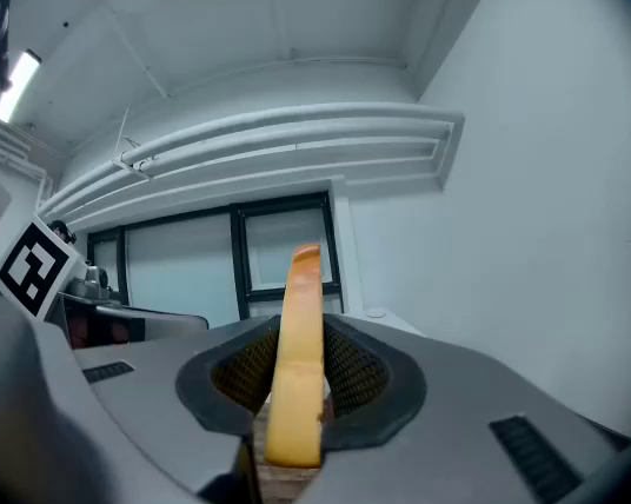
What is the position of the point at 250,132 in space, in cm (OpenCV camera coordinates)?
(-43.9, -80.8, 100.0)

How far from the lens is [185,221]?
160.1 centimetres

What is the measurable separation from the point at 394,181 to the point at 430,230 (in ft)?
1.622

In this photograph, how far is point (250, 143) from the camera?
0.978 meters

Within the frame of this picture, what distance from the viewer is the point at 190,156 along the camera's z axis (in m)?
0.957

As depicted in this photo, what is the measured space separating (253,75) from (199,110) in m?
0.635

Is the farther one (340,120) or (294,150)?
(294,150)

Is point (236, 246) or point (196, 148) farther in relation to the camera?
point (236, 246)

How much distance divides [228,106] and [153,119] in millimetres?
1005

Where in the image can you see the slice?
(299, 359)

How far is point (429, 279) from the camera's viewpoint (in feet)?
4.386

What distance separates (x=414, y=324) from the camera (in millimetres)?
1337

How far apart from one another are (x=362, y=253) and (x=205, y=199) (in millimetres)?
1375

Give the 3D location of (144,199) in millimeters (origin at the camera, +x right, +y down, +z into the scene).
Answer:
(-1677, -477, 1254)

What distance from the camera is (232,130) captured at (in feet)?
2.702

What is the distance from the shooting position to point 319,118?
33.43 inches

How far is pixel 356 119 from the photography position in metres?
0.999
